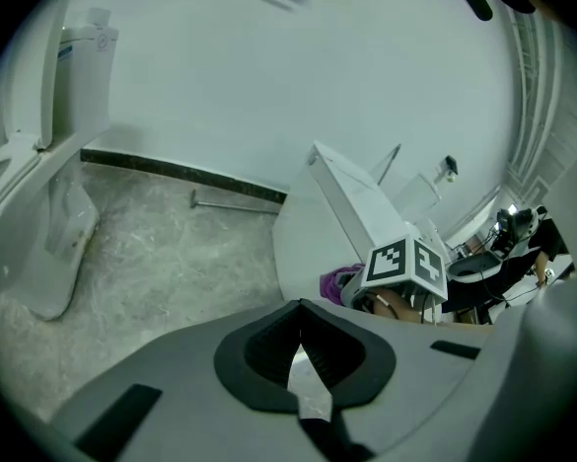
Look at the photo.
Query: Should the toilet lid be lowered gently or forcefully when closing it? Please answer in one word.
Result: Gently
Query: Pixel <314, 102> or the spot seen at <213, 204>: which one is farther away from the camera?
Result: the spot seen at <213, 204>
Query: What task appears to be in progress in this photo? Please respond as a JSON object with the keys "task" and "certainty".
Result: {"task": "operating a gripper in a bathroom, possibly to tidy or clean around the toilet", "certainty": "low"}
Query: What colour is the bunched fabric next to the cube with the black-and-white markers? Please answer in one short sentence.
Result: The bunched fabric is purple.
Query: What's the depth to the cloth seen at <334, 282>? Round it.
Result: 29 cm
